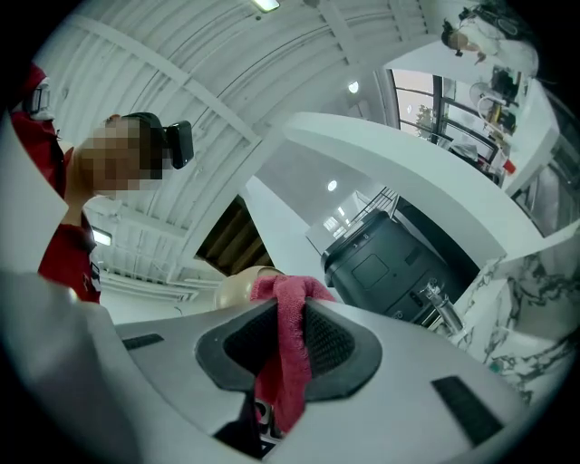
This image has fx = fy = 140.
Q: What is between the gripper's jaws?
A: The gripper is holding a pinkish-red cloth.
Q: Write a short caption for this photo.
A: Wrist view of a gripper in a bright indoor space
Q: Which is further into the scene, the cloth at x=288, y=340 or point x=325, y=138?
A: point x=325, y=138
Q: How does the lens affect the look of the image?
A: It is a wide fisheye view with curved lines and dark corners.
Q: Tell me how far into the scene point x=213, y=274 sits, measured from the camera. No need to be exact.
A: 9 ft
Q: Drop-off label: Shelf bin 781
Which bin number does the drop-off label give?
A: Bin 781
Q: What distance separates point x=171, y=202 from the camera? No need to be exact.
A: 5 ft
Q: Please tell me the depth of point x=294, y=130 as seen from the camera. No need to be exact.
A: 4 ft
